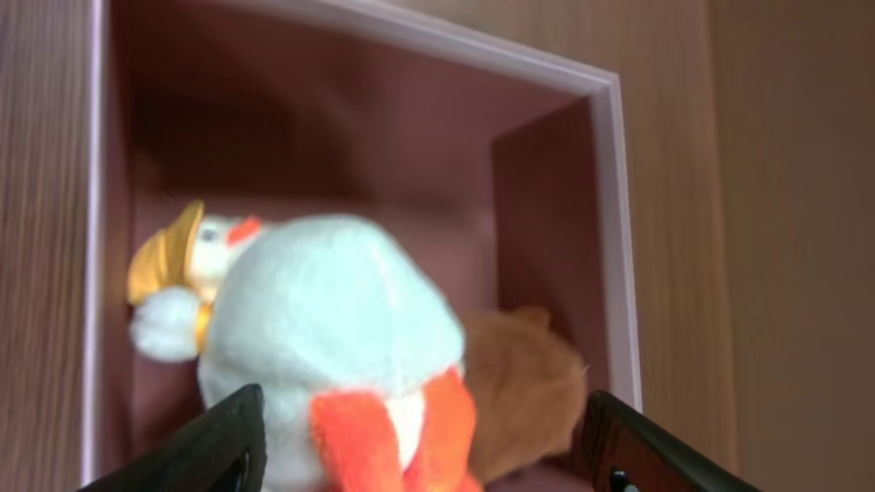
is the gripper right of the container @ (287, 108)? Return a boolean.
true
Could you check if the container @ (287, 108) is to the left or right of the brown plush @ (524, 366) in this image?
left
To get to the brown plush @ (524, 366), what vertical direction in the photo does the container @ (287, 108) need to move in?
down
